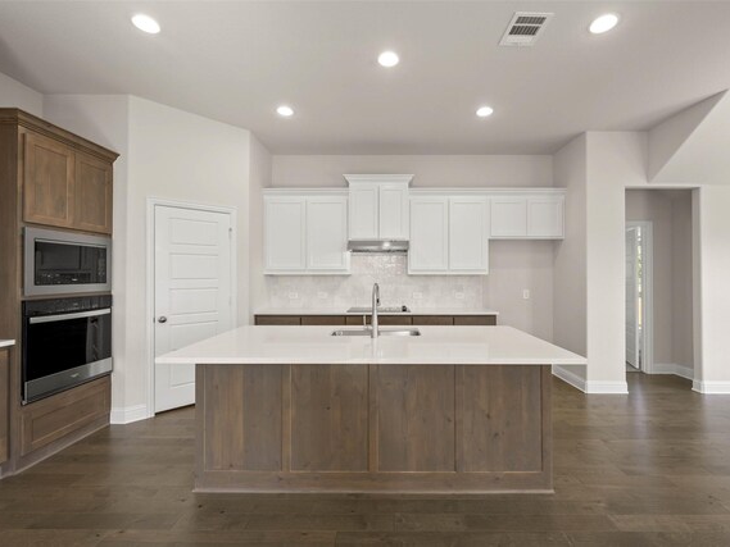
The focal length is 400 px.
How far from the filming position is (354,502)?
2.36 m

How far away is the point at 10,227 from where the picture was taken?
2.86 m

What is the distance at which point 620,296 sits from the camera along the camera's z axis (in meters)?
4.43

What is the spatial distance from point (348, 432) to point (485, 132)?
3629 millimetres

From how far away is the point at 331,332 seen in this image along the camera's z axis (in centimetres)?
302

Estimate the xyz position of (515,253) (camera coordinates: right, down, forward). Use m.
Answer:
(2.04, -0.28, 5.40)

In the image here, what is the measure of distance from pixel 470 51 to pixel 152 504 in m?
3.61

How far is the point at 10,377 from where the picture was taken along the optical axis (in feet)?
9.27

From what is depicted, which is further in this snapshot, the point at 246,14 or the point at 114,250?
the point at 114,250

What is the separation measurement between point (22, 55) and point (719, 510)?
5569 mm

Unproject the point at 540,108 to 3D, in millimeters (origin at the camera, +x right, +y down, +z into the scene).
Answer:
(1719, -1613, 3871)

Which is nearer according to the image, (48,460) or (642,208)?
(48,460)

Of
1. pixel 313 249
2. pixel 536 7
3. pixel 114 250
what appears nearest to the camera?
pixel 536 7

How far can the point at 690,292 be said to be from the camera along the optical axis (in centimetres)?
504

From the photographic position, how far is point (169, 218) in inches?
158

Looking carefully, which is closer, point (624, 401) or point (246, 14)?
point (246, 14)

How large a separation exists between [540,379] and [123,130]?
13.3 ft

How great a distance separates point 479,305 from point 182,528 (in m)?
4.13

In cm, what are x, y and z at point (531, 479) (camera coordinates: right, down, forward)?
(102, 126, 241)

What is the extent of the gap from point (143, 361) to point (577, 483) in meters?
3.70

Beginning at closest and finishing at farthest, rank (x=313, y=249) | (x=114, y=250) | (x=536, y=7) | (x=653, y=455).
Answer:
1. (x=536, y=7)
2. (x=653, y=455)
3. (x=114, y=250)
4. (x=313, y=249)

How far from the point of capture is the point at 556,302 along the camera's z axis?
5267 mm

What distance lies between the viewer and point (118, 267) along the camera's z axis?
12.4ft
